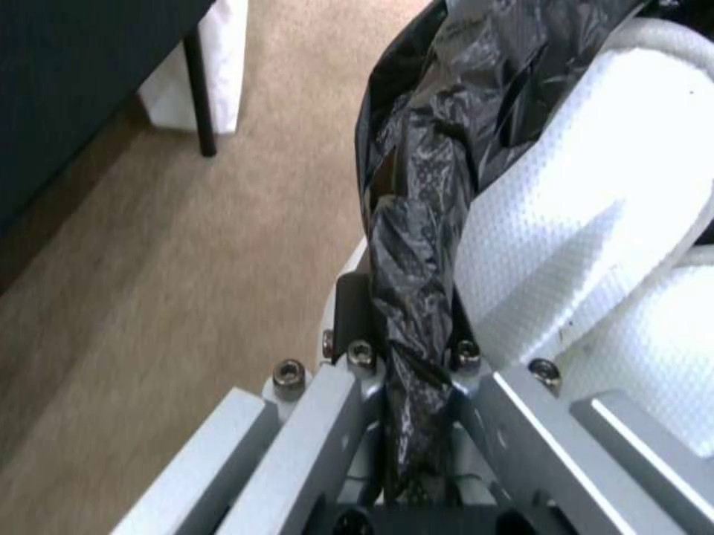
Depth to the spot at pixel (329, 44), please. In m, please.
0.791 m or so.

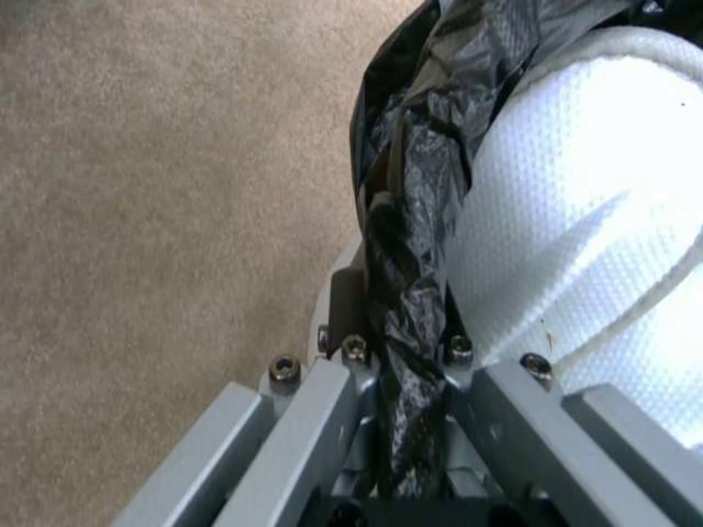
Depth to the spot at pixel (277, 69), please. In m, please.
0.416 m or so.

